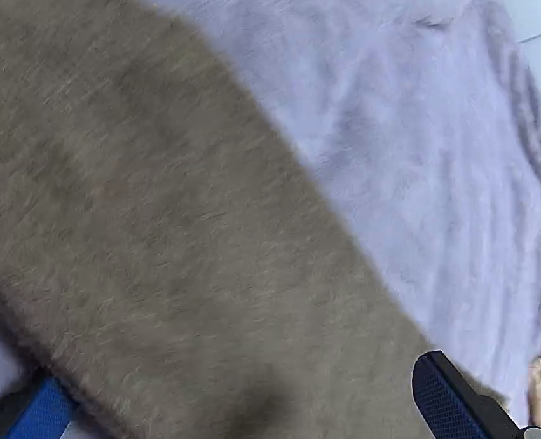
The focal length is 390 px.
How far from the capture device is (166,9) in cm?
13.2

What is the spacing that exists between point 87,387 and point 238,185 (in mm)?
86

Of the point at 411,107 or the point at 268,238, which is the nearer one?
the point at 268,238

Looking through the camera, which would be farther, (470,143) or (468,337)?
(470,143)

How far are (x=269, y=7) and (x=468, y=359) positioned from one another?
1.094ft

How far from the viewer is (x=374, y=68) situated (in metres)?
0.253

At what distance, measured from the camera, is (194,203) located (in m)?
0.127

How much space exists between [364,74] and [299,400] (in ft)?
0.654

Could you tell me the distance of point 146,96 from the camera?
12.0cm

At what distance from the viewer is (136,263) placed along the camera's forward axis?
0.108 metres

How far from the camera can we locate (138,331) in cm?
10.3

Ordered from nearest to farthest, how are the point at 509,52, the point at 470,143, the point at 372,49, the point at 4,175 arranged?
the point at 4,175 < the point at 372,49 < the point at 470,143 < the point at 509,52

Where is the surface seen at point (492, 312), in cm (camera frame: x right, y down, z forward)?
(25.9, 10.4, 39.5)

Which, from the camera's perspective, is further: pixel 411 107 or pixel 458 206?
pixel 458 206

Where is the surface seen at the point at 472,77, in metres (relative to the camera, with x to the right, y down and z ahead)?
(0.328, -0.231, 0.549)

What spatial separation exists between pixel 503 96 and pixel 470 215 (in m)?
0.584

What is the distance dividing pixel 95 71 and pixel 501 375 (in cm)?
53.6

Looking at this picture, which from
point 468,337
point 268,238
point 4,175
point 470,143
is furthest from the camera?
point 470,143

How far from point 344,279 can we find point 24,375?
0.456 feet

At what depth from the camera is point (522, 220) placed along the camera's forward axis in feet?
1.926

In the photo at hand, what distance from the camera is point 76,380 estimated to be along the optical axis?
0.086m

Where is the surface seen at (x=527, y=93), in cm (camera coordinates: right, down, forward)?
(65.8, -32.5, 80.8)

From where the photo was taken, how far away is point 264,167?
15.4cm
